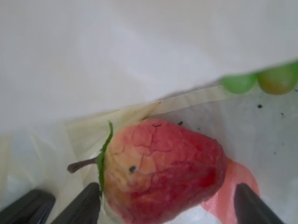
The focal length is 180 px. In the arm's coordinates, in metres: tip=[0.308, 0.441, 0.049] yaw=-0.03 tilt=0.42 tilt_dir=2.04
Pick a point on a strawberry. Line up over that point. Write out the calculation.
Strawberry: pixel (163, 168)
Going straight down, the gripper lands at: (170, 193)
Offset right in the picture: about -0.002 m
Offset up in the picture: about 0.017 m
Picture right, in the arm's axes = (cos(yaw), sin(yaw)) = (cos(-0.03), sin(-0.03)) = (1.000, -0.030)
Picture up, in the arm's axes = (-sin(yaw), cos(yaw)) = (0.030, 1.000)
Move = offset right * picture right + offset up * picture up = -0.002 * (1.000, -0.030) + 0.017 * (0.030, 1.000) = (-0.001, 0.017) m
Target = tip + move = (0.308, 0.441) + (-0.001, 0.017) = (0.307, 0.458) m
Distance to move = sqrt((-0.001)^2 + 0.017^2) = 0.017 m
Lined up before the move (within 0.02 m)? 0.017 < 0.02, so yes
